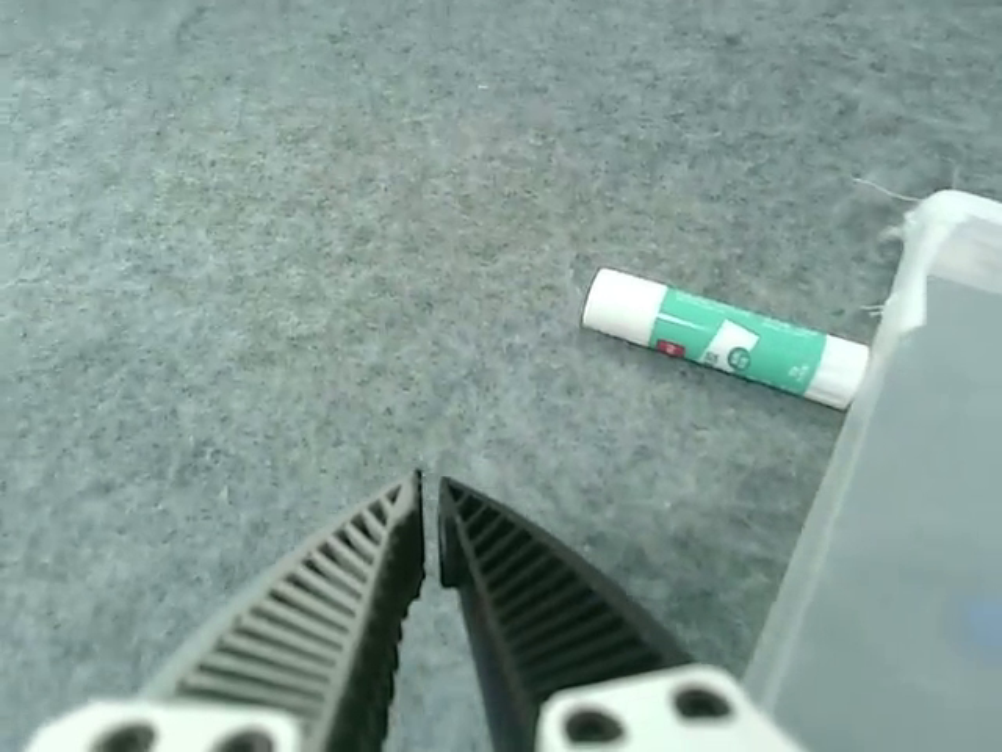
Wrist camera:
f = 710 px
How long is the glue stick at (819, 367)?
8.1 centimetres
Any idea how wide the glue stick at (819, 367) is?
1.9 centimetres
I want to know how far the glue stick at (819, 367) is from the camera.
20.3 centimetres
